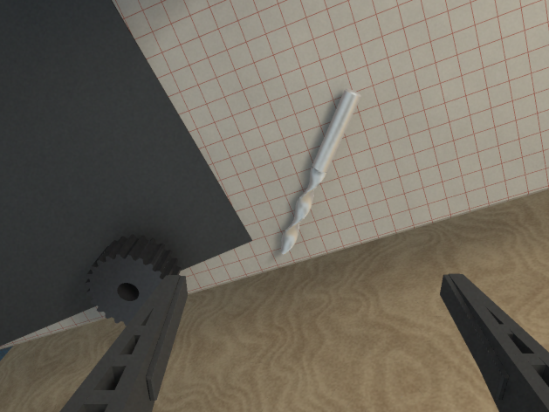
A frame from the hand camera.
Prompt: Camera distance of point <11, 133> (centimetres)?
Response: 20.1

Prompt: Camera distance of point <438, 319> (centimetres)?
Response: 42.4

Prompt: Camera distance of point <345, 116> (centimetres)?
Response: 18.2

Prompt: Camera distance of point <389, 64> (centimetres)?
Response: 17.9

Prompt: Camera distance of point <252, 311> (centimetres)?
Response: 55.0

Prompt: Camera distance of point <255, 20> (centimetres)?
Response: 17.6

